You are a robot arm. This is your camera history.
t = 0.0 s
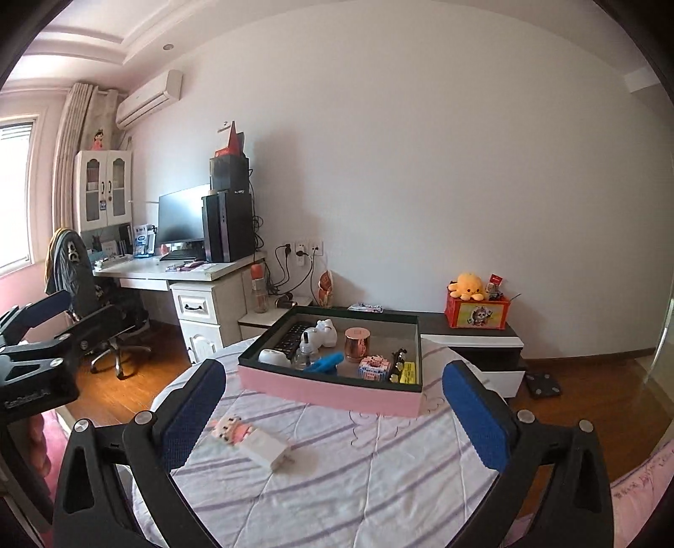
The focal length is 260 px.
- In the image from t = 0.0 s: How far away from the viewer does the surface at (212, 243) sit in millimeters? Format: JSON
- {"result_mm": 1268}
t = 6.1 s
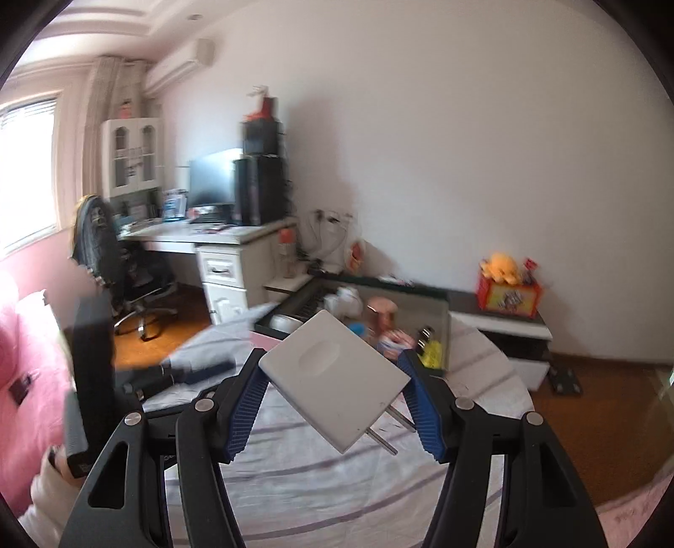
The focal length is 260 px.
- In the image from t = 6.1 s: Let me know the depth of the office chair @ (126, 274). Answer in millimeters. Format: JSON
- {"result_mm": 1365}
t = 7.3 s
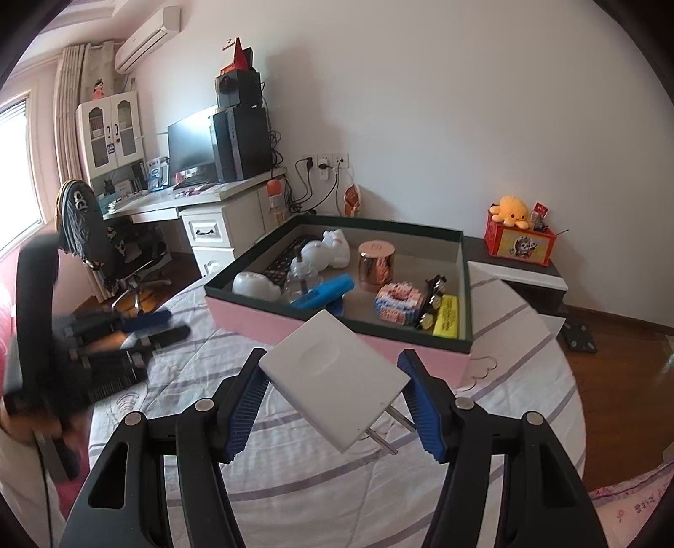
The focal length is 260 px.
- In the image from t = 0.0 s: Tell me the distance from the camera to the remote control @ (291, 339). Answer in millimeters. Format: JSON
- {"result_mm": 521}
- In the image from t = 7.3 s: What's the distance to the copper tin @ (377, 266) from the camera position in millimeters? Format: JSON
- {"result_mm": 310}
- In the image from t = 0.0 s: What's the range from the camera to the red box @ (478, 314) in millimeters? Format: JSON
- {"result_mm": 1182}
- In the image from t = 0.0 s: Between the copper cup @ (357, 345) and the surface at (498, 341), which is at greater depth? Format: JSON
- {"result": "surface at (498, 341)"}
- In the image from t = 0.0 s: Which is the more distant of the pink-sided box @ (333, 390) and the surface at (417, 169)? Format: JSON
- {"result": "surface at (417, 169)"}
